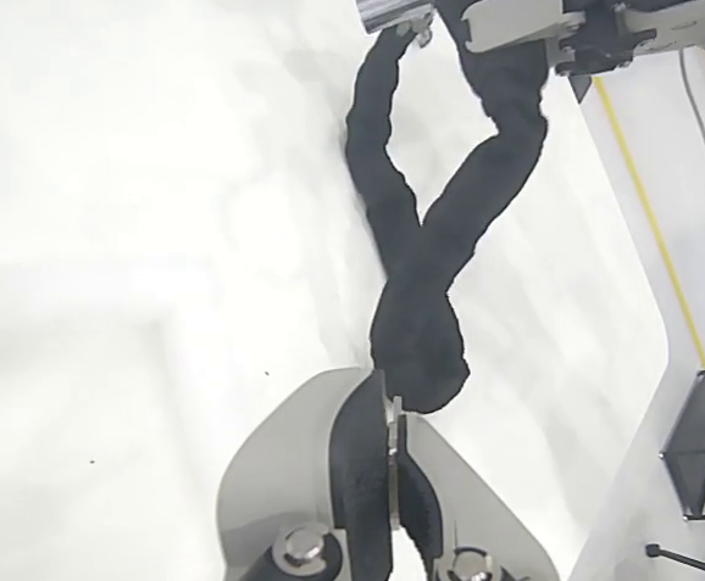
estimated 3D distance, the surface at (145, 314) to the key at (394, 478): 18.4 centimeters
the surface at (201, 423) depth: 25.7 centimeters
depth at the surface at (600, 319): 58.4 centimeters
the key at (394, 478) camera distance: 11.0 centimeters
lens-to-surface at (35, 441) distance: 21.2 centimeters
